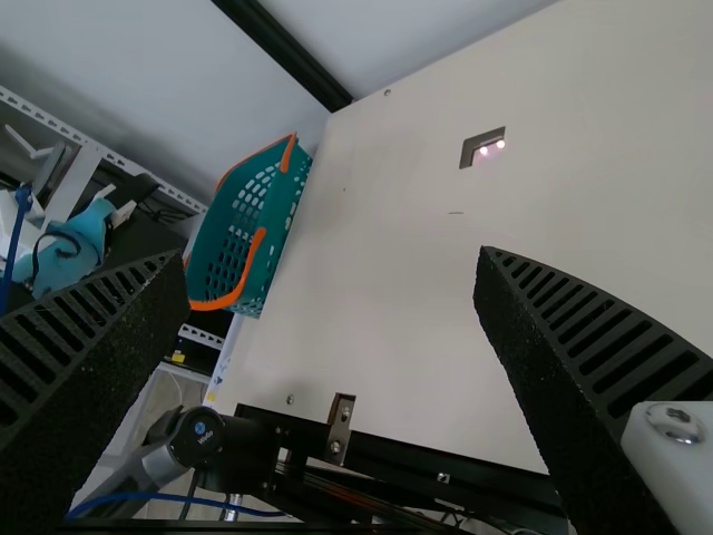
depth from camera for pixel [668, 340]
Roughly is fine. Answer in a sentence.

The camera is 8 centimetres from pixel [668, 340].

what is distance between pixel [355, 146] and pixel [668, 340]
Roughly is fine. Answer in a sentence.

It's about 77 centimetres.

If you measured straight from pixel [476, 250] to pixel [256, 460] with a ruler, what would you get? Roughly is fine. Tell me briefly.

Looks like 40 centimetres.

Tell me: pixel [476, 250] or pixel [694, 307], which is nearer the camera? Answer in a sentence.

Pixel [694, 307] is in front.

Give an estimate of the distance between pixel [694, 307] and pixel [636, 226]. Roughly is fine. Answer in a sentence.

The distance is about 9 centimetres.

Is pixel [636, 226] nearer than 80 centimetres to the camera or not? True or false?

true

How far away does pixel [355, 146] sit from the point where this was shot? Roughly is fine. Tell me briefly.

Maybe 80 centimetres.

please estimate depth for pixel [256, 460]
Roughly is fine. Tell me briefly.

59 centimetres from the camera.

